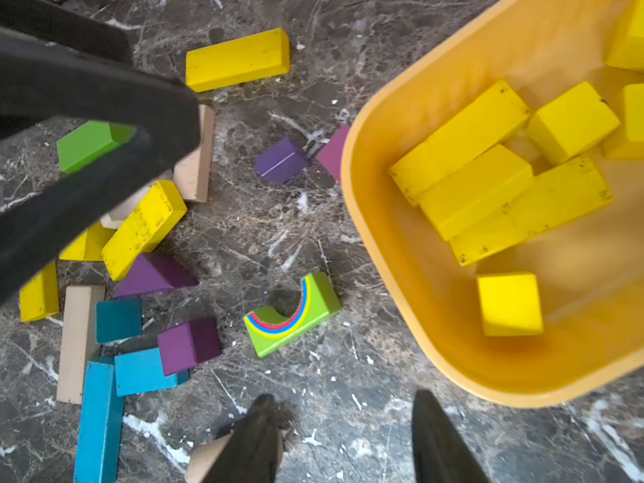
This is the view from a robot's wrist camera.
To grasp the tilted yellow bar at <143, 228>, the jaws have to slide left.
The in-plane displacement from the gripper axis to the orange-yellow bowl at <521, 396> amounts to 0.078 m right and 0.049 m down.
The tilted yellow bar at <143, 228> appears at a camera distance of 0.280 m.
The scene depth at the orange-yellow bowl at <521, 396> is 0.154 m.
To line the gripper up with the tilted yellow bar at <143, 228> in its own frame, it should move 0.162 m left and 0.049 m down.
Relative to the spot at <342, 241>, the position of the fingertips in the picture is lower.
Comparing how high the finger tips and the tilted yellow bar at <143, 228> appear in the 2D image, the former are lower.
